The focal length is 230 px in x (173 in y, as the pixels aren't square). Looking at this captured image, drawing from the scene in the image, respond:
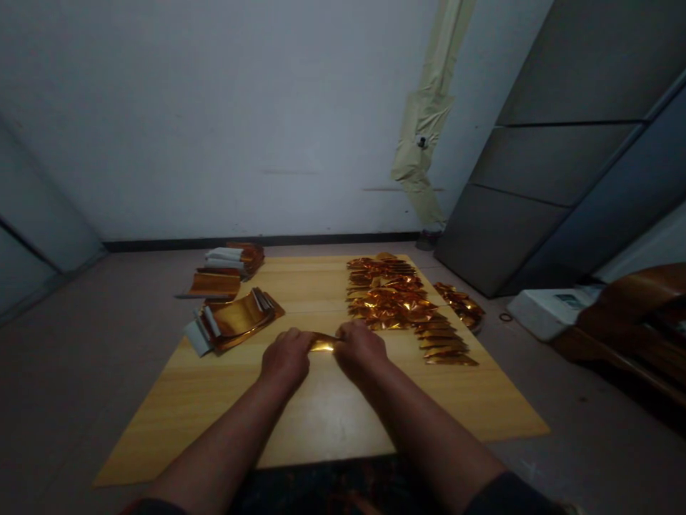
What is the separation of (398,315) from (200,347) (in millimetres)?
412

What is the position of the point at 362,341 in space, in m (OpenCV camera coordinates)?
(0.033, 0.190, 0.388)

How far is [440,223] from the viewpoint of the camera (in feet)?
6.61

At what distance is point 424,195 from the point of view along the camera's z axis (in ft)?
5.93

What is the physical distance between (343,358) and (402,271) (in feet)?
1.25

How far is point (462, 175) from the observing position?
1740 mm

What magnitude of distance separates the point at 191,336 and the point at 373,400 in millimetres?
380

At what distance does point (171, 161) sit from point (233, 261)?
53.13 inches

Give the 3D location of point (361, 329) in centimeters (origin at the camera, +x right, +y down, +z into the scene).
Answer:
(3.4, 17.3, 41.4)

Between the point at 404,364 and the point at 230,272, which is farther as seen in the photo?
the point at 230,272

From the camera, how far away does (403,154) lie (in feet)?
4.69

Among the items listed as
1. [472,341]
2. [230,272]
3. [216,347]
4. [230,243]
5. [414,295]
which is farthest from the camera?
[230,243]

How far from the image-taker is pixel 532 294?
3.747ft

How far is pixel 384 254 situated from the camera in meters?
0.77

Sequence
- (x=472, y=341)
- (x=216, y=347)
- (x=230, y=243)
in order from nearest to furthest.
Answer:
(x=216, y=347), (x=472, y=341), (x=230, y=243)

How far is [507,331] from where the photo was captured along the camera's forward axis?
1181 millimetres

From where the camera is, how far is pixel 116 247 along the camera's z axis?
5.693ft

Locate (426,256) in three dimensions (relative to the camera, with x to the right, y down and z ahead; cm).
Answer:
(65.3, -1.0, 177.2)

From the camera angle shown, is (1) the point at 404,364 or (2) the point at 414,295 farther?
(2) the point at 414,295

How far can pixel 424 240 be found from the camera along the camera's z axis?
1957 mm

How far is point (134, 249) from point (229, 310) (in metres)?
1.99

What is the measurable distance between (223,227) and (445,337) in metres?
1.72
